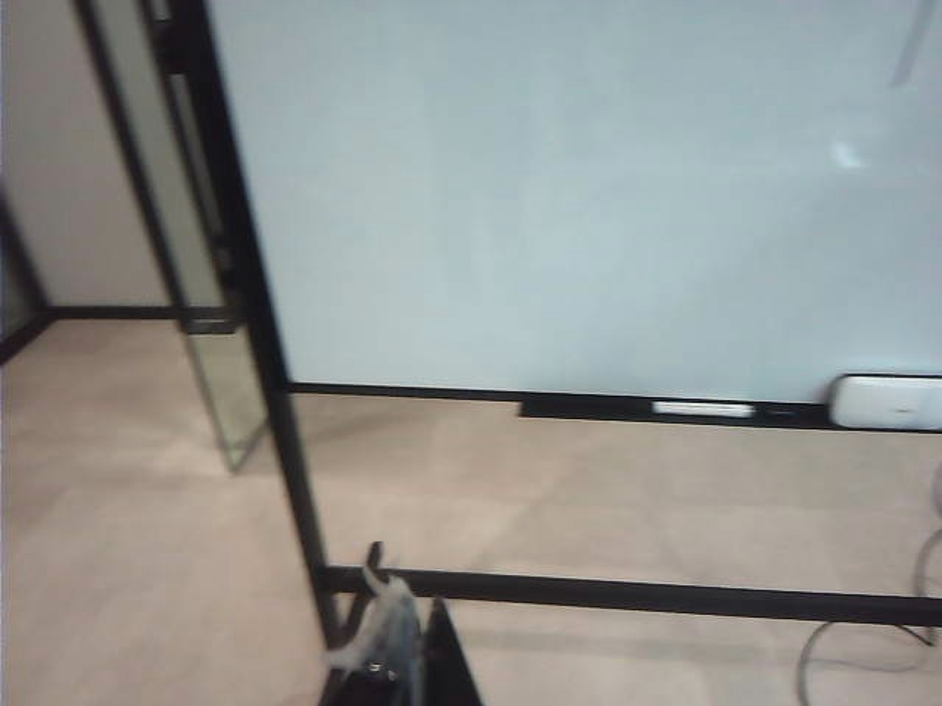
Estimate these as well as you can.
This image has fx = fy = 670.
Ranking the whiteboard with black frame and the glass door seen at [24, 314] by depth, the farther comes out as the glass door.
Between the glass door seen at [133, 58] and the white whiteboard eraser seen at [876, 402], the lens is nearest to the white whiteboard eraser.
